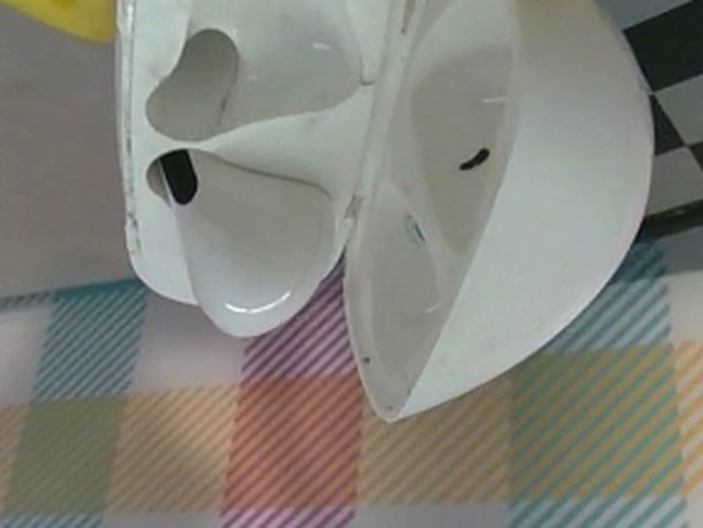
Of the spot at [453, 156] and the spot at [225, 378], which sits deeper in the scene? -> spot at [225, 378]
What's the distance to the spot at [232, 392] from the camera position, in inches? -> 24.3
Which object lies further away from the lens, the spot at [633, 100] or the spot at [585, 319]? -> spot at [585, 319]
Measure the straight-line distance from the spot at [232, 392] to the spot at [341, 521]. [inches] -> 4.9
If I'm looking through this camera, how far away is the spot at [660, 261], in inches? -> 22.2
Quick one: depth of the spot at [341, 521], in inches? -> 21.3
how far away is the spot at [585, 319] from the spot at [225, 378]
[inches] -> 9.1
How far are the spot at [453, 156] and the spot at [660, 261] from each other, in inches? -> 20.5
